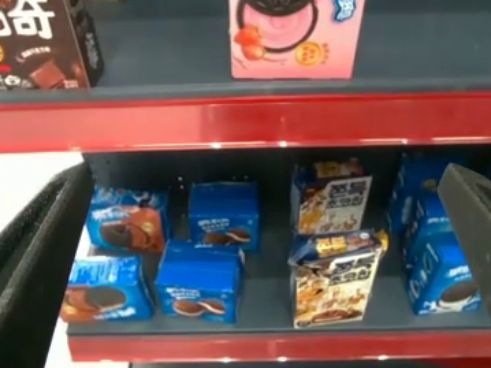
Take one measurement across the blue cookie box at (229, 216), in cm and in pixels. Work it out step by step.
Real size: about 10.1 cm
Edges: (189, 216), (257, 216)
Size in pixels = 257 - 189 = 68 px
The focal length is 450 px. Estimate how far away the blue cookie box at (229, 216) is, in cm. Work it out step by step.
Depth = focal length * real size / size in pixels = 450 * 10.1 / 68 = 66.8 cm
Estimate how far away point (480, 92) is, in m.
0.331
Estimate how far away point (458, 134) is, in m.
0.344
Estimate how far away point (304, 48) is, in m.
0.328
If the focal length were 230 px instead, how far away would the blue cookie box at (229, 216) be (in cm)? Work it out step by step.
Depth = focal length * real size / size in pixels = 230 * 10.1 / 68 = 34.2 cm
